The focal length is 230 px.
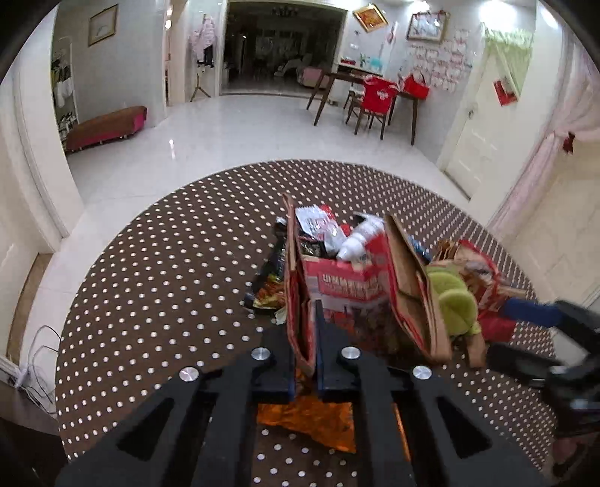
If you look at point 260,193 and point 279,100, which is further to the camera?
point 279,100

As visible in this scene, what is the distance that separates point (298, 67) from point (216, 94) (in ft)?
6.737

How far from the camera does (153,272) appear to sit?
165 mm

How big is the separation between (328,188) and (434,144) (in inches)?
122.25

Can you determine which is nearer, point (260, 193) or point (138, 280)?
point (138, 280)

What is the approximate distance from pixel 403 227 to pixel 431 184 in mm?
2334

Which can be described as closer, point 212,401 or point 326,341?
point 212,401

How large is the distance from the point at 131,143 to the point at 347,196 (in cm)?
284.7

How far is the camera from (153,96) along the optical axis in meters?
1.957

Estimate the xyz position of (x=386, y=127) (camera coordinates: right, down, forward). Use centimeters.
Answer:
(138.7, -208.3, 330.2)

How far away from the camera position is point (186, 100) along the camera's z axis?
118.63 inches

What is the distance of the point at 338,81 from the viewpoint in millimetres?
3375

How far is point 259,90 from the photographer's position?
368.1 centimetres

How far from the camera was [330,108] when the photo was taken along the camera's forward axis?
11.217ft

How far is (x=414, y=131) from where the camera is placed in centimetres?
278.9

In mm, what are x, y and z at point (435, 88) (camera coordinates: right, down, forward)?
(1796, -2225, 2189)

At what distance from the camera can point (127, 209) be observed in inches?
47.85

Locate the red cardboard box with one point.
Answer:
(348, 284)
